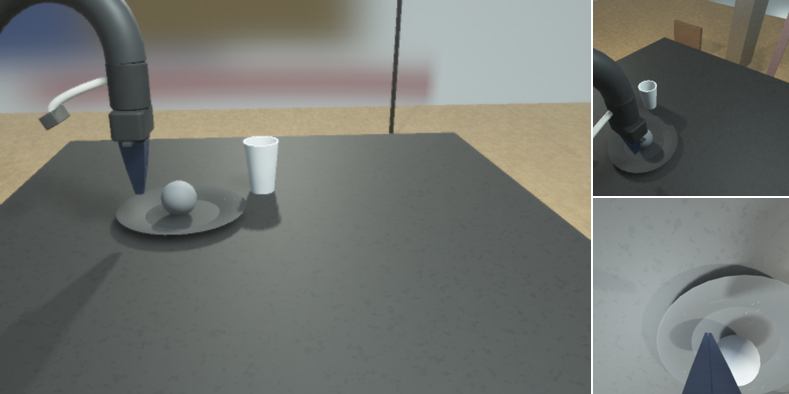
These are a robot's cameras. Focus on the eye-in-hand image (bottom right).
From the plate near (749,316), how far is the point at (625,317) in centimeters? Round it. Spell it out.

Nineteen centimetres.

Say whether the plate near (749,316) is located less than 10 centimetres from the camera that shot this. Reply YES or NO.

NO.

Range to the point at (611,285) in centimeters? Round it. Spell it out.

Twenty-three centimetres.

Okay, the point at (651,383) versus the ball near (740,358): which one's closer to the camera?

The ball near (740,358).

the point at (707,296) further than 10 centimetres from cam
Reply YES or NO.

YES.

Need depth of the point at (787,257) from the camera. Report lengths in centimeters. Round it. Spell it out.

Eighteen centimetres.

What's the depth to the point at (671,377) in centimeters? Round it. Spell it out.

Thirty-one centimetres.

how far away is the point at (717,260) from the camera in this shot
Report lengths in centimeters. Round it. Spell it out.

Twenty centimetres.

